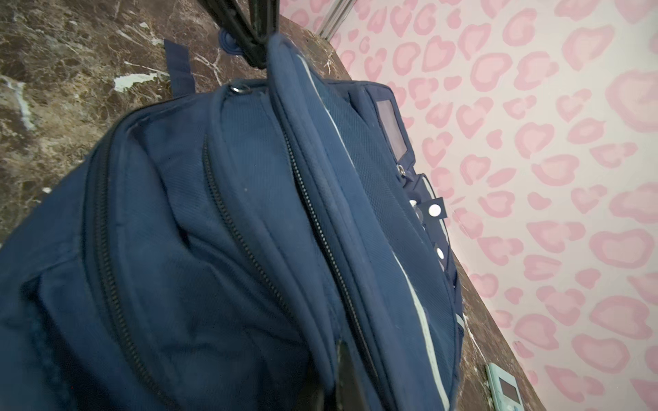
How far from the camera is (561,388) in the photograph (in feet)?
1.59

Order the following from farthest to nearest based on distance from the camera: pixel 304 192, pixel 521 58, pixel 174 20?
pixel 521 58
pixel 174 20
pixel 304 192

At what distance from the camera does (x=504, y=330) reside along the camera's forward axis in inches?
20.98

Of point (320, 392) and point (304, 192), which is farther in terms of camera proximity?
point (304, 192)

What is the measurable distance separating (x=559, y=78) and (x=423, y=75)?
251mm

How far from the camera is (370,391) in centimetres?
6.9

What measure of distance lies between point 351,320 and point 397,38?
0.69 metres

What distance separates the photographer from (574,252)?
0.45 m

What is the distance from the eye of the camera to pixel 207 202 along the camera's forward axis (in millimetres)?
102

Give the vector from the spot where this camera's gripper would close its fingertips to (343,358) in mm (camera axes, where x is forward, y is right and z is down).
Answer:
(-23, 5, -6)

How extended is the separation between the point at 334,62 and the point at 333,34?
15.4 cm

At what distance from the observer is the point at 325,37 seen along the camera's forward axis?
0.71 meters

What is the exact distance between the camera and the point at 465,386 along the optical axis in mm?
343

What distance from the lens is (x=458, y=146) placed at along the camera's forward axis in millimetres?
542

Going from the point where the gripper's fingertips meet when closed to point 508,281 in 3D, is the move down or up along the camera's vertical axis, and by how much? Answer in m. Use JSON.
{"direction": "down", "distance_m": 0.106}

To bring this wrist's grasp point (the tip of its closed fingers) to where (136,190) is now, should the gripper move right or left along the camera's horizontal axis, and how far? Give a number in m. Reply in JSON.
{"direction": "left", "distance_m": 0.091}

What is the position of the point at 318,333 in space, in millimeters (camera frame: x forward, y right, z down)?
(76, -3, 39)

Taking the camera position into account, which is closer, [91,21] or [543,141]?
[91,21]

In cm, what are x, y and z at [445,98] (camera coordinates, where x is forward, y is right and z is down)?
(54.5, 28.2, -23.7)

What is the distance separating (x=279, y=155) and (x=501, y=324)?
26.33 inches

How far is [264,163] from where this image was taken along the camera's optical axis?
0.330 ft

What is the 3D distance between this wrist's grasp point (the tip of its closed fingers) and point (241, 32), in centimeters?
15.5

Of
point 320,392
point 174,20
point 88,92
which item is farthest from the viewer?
point 174,20

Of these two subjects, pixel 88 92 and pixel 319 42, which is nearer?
pixel 88 92

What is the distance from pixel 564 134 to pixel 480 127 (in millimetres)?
139

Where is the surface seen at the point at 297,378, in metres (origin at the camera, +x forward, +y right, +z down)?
(0.070, -0.009, 0.049)

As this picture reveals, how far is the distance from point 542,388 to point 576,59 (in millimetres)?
627
